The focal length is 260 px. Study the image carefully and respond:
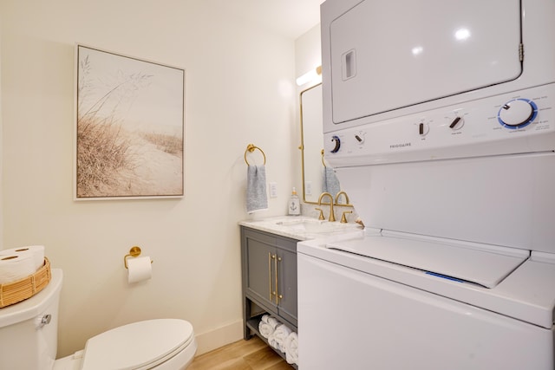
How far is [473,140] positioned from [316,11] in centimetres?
176

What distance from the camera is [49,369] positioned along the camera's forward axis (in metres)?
1.08

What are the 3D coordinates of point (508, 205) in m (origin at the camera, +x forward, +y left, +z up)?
(0.84, -0.74, -0.07)

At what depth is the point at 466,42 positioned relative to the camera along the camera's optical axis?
0.80 m

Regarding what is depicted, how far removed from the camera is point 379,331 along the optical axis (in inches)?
32.5

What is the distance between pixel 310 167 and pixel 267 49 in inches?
42.5

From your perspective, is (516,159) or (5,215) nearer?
(516,159)

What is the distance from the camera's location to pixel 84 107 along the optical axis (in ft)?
4.81

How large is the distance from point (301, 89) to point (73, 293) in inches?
85.6

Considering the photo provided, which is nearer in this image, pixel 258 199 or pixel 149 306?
pixel 149 306

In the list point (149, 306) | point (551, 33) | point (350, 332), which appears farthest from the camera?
point (149, 306)

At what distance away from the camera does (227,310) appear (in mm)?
2008

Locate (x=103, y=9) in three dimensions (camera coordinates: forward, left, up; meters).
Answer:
(1.56, 1.04, 1.05)

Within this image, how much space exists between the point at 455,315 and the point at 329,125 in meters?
0.87

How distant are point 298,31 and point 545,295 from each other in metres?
2.37

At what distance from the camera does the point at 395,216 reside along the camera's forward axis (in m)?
1.18

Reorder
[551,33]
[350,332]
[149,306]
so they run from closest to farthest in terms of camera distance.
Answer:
[551,33] → [350,332] → [149,306]

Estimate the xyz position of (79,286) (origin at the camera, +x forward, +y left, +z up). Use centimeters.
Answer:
(148, 112, -57)

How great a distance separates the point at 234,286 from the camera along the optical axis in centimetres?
204

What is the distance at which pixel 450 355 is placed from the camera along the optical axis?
665 mm

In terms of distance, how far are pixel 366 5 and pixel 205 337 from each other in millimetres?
2195

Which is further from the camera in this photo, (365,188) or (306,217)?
(306,217)

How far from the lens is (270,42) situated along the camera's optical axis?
7.43 feet
